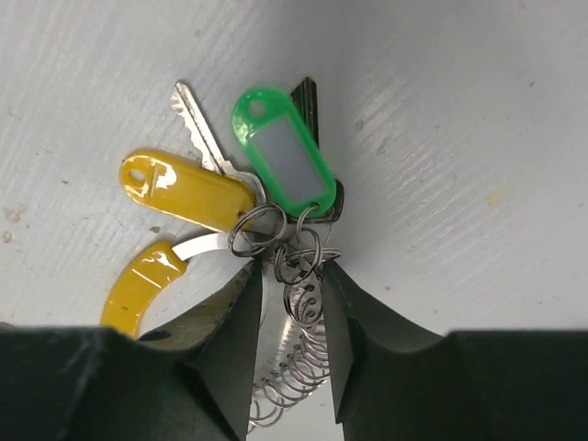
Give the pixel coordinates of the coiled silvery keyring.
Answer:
(299,363)

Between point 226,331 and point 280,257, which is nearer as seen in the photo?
point 226,331

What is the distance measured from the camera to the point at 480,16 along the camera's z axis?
0.326 ft

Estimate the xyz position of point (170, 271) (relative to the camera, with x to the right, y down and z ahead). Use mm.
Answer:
(-52, 20, 148)

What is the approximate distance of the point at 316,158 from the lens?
0.120m

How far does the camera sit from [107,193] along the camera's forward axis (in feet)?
0.426

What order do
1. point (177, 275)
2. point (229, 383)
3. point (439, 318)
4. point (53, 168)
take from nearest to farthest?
1. point (229, 383)
2. point (53, 168)
3. point (177, 275)
4. point (439, 318)

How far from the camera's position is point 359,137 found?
0.119 metres

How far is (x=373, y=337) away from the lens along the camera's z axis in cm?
6.9

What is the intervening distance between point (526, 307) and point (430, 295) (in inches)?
1.90

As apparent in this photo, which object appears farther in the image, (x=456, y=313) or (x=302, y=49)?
(x=456, y=313)

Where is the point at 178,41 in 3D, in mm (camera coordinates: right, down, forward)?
(-34, -52, 102)

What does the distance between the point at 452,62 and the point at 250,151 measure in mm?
68

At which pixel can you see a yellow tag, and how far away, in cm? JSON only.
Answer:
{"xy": [184, 191], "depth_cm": 12.7}

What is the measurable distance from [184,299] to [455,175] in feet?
0.407

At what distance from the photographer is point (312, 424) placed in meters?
0.226

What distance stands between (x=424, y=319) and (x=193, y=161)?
0.127 metres

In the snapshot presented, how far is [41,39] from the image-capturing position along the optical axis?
10.2 cm

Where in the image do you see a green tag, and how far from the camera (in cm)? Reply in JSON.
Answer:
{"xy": [285, 163], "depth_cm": 12.2}

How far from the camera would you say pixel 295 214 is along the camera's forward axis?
0.437 feet

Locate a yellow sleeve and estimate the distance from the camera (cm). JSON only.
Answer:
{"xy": [138, 286], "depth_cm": 15.2}
